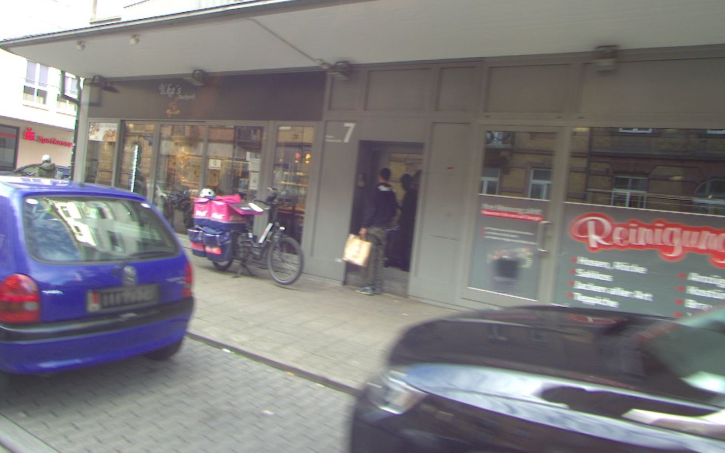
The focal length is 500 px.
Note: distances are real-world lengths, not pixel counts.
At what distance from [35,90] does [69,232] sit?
75.9 feet

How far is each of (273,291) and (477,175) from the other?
3242 millimetres

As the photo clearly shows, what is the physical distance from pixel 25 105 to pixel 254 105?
1931cm

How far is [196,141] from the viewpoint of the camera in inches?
557

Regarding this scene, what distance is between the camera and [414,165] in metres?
10.3

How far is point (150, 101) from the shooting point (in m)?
10.2

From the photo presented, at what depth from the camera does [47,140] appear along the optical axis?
25322 millimetres

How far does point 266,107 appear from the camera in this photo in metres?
8.66

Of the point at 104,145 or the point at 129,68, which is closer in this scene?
the point at 129,68

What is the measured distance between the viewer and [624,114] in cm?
616

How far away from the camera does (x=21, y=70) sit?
71.2 ft

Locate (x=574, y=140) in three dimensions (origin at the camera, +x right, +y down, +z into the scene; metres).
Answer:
(2.63, -1.04, 6.42)

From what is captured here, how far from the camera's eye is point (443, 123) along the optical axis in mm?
7182

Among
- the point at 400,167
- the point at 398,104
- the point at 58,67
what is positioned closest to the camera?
the point at 398,104

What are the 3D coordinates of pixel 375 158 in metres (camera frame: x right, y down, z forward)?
(0.21, -1.12, 8.60)

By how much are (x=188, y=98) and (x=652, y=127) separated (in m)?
7.78

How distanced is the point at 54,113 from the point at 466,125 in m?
23.4

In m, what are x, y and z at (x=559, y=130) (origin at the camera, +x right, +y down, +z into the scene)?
(2.48, -1.17, 6.48)

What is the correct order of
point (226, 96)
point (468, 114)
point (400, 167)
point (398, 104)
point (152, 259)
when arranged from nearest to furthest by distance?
point (152, 259), point (468, 114), point (398, 104), point (226, 96), point (400, 167)

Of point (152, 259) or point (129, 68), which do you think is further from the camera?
point (129, 68)

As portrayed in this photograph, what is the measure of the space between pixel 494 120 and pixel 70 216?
205 inches

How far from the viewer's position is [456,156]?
7118 millimetres

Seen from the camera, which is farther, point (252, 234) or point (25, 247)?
point (252, 234)
